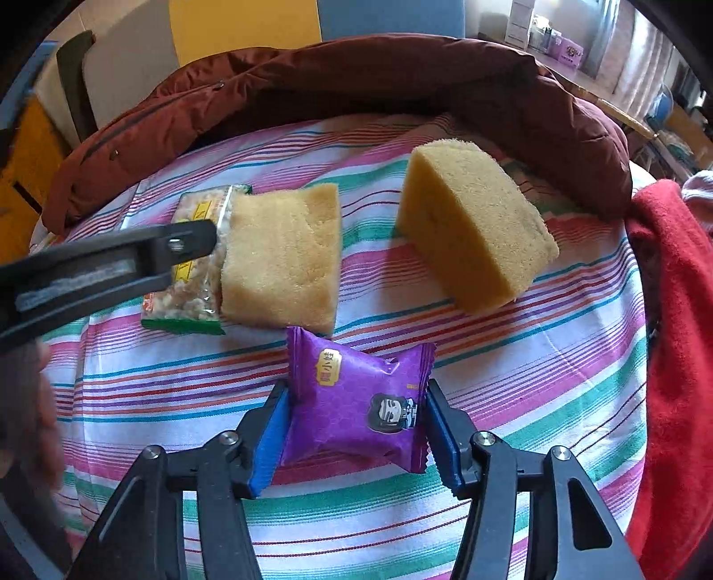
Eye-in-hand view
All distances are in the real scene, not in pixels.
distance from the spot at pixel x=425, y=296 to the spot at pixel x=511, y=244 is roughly 5.4 centimetres
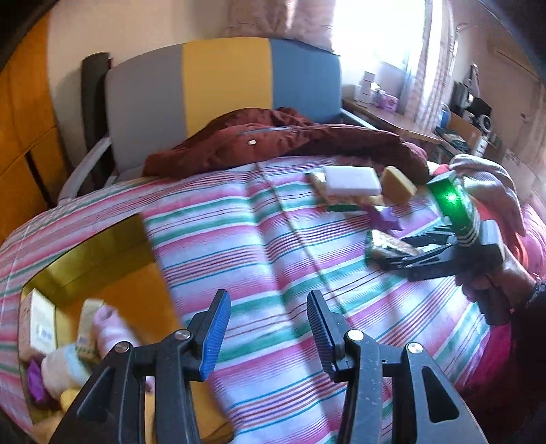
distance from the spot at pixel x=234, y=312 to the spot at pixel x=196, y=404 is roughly 11.2 centimetres
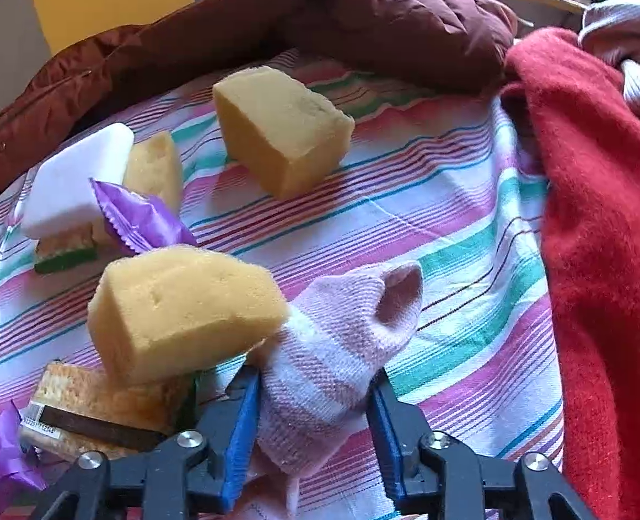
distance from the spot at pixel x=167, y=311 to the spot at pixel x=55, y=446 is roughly 10.4 centimetres
